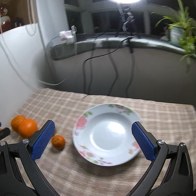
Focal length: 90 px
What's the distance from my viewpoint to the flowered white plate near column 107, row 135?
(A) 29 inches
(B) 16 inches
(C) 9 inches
C
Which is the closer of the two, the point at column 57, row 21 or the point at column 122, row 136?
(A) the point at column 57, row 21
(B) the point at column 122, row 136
B
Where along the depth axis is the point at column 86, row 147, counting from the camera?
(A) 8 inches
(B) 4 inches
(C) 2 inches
A
